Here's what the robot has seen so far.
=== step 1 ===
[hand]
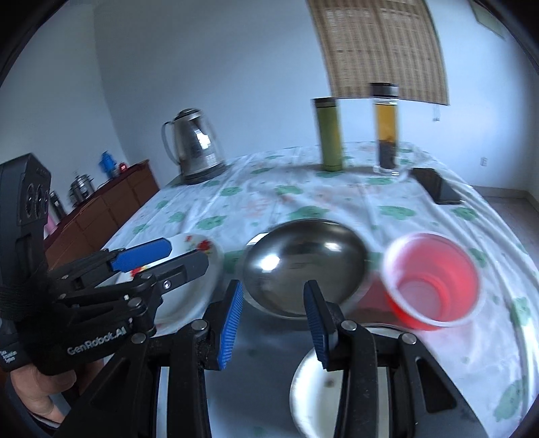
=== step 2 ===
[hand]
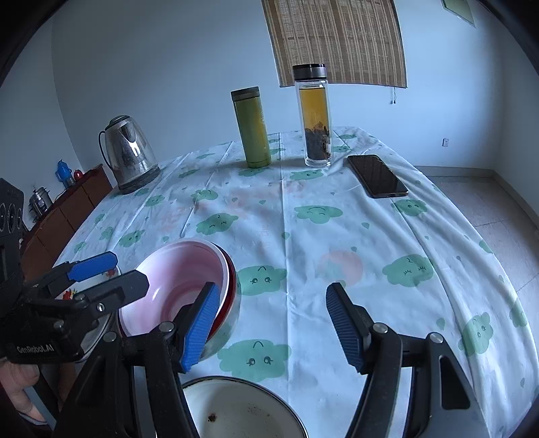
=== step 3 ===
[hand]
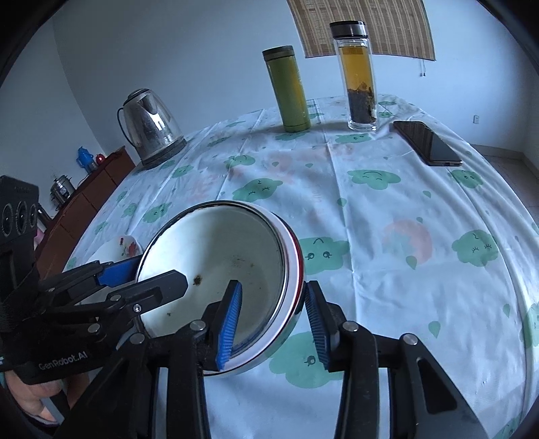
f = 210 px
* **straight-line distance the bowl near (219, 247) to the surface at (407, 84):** 1977 mm
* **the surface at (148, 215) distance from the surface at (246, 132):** 301 mm
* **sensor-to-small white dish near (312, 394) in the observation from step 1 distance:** 119 mm
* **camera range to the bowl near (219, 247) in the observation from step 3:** 157 mm
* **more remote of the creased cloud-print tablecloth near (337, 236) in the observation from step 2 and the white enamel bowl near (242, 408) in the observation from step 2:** the creased cloud-print tablecloth
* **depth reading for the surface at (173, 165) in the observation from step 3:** 467 mm
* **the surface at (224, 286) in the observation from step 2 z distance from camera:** 149 mm
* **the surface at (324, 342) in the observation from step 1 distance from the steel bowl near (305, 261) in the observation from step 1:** 155 mm
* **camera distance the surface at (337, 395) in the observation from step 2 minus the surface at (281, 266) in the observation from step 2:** -114 mm
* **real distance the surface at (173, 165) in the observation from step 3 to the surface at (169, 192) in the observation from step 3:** 153 mm
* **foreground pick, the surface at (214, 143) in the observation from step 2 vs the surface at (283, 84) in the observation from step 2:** the surface at (283, 84) in the observation from step 2
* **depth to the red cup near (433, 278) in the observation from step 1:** 184 mm
